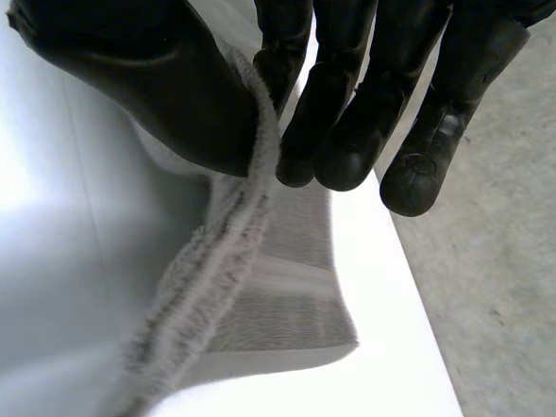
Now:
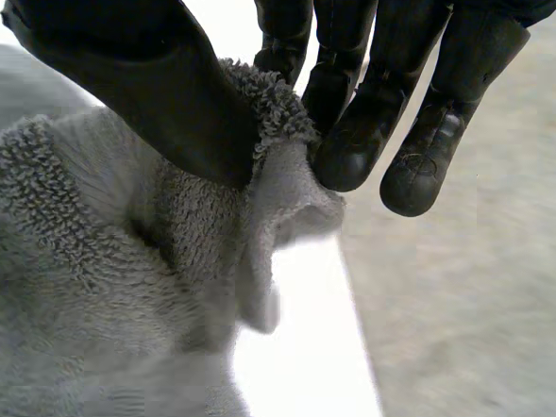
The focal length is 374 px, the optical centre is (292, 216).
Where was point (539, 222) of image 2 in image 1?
out of view
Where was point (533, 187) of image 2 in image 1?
out of view
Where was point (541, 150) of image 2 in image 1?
out of view
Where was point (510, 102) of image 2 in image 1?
out of view
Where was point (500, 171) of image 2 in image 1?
out of view
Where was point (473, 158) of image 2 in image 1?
out of view
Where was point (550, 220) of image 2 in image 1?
out of view
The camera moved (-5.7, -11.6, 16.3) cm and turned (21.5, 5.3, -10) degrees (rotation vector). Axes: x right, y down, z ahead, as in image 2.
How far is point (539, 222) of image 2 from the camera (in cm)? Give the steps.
Match in image 1: out of view, so can't triangulate
Depth ≈ 54.1 cm
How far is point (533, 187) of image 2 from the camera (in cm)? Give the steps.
Match in image 1: out of view, so can't triangulate
Depth ≈ 56.2 cm
